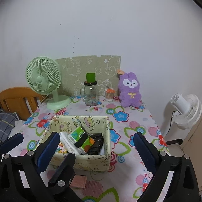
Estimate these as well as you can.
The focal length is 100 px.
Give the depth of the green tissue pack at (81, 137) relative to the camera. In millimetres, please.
~260 millimetres.
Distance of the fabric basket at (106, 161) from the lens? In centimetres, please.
~19.4 centimetres.
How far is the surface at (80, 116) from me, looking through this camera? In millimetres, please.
~317 millimetres.
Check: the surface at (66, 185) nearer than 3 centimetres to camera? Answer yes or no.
No.
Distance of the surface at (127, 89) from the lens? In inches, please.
~21.2 inches.
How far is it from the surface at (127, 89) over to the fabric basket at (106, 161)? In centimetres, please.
~42.8 centimetres.
